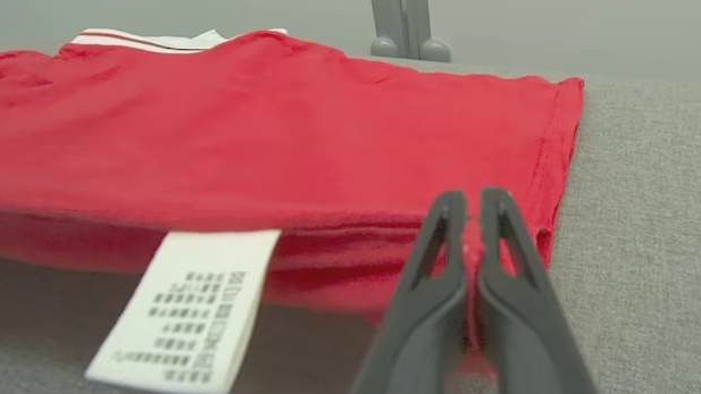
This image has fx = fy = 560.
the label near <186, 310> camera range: 11.7 cm.
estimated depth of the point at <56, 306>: 26.6 cm.
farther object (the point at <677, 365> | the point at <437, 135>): The point at <437, 135>.
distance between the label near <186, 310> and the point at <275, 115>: 24.2 cm.
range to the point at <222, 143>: 32.9 cm.
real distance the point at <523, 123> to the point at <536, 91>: 4.3 cm.
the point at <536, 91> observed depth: 34.1 cm.
